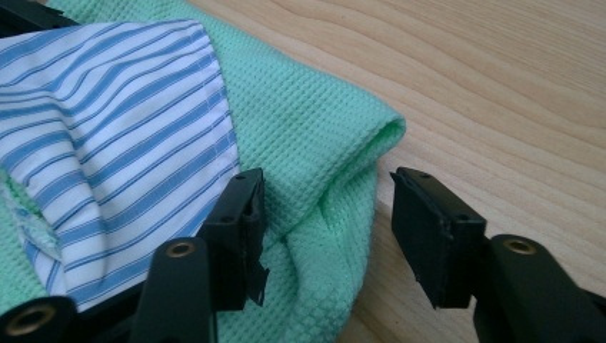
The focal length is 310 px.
- Which object lies further away from the lens, the point at (593, 127) or the point at (122, 153)?
- The point at (593, 127).
- Give me the depth of the striped cloth at (107, 115). Not visible? Then just say 'missing'.
- 10.4cm.
- How far away from the viewer does the point at (396, 325) sit?
- 9.7cm.
